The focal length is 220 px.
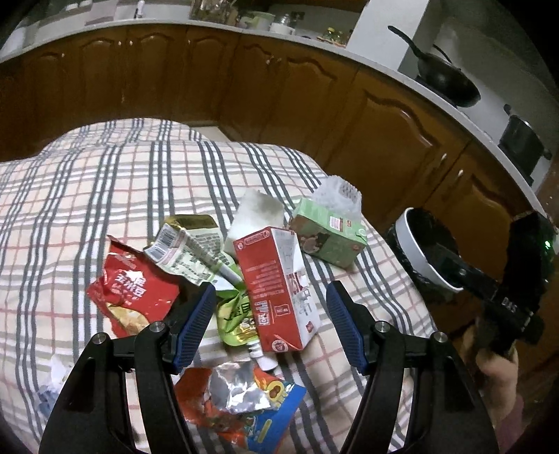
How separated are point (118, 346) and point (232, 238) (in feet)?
0.450

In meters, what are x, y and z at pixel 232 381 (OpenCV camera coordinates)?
(-0.022, 0.093, 0.108)

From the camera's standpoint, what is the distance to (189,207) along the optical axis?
238 mm

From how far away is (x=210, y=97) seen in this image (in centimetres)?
124.7

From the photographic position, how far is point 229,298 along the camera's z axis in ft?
0.495

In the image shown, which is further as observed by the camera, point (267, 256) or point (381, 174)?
point (381, 174)

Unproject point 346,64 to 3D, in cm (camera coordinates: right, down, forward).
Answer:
(29.3, -62.3, 59.7)

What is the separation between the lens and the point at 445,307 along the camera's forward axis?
1.818 feet

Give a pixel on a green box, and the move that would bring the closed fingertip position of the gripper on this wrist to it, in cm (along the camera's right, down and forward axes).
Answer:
(328, 238), offset (6.3, -2.6, 9.2)

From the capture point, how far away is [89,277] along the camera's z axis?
0.142 meters

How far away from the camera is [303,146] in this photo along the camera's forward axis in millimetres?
906

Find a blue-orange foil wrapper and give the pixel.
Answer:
(244, 409)

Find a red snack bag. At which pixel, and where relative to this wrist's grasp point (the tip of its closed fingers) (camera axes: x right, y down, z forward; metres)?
(132,290), offset (-0.101, 0.010, 0.003)

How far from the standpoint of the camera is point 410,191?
59.5cm

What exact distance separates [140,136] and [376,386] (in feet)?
1.831

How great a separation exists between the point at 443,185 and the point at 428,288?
0.427 metres

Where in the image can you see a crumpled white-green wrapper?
[188,251]

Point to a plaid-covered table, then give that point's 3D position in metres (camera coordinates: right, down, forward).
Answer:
[87, 196], at (-0.223, -0.042, 0.193)

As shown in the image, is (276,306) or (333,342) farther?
(333,342)

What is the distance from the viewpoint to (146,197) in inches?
8.91

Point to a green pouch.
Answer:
(234, 314)

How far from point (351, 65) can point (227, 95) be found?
923 millimetres

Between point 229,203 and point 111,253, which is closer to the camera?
point 111,253
